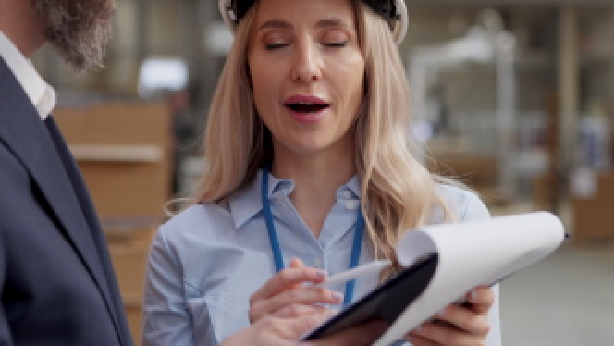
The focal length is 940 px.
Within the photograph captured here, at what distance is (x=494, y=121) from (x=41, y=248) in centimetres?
1828

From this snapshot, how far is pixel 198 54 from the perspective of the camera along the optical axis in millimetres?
12449

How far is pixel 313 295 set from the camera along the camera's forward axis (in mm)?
1372

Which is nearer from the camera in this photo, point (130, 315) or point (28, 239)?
point (28, 239)

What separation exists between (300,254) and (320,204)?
0.13 m

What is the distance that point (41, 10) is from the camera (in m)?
1.19

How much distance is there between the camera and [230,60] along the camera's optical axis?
6.23 feet

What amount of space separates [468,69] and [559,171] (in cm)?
772

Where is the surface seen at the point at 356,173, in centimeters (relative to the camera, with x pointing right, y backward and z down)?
(10, -190, 0)

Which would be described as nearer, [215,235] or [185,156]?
[215,235]

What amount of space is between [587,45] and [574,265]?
24.1 feet

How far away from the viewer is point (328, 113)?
179 cm

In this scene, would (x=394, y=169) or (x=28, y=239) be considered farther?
(x=394, y=169)

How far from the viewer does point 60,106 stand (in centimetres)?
410

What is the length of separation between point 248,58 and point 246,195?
0.89ft

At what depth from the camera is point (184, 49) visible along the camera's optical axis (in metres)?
13.9

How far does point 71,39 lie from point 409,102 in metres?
0.87

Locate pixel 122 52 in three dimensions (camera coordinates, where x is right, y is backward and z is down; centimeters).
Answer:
(-312, -1590, -204)

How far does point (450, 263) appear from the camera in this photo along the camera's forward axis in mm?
1099

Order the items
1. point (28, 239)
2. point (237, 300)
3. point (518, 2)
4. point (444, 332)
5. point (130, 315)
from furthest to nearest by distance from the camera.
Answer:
point (518, 2) > point (130, 315) > point (237, 300) > point (444, 332) > point (28, 239)

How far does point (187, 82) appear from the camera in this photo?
12422 mm

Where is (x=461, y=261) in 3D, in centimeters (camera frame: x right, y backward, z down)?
(18, -112, 10)

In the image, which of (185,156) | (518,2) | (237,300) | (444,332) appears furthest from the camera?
(518,2)
